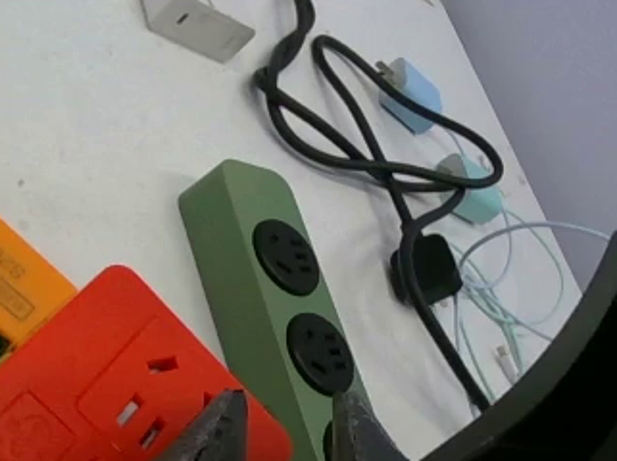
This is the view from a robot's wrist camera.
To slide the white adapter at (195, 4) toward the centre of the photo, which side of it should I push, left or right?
Left.
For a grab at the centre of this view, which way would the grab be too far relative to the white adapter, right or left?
Right.
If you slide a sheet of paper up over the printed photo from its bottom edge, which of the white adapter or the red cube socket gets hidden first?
The red cube socket.
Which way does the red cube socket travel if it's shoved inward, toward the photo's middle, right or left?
Right.
